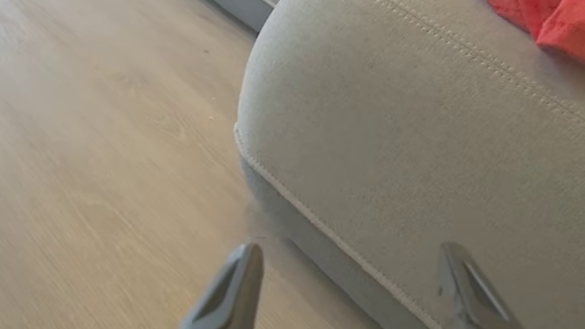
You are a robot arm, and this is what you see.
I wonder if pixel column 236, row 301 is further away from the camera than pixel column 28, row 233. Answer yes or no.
No.
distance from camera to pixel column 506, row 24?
Approximately 367 mm.
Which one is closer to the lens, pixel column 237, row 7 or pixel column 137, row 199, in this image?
Pixel column 137, row 199.
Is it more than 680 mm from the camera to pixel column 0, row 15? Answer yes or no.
Yes.
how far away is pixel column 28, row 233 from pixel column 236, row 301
Approximately 499 mm.
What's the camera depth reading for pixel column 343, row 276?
Approximately 484 mm.
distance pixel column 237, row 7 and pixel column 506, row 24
Approximately 862 mm.
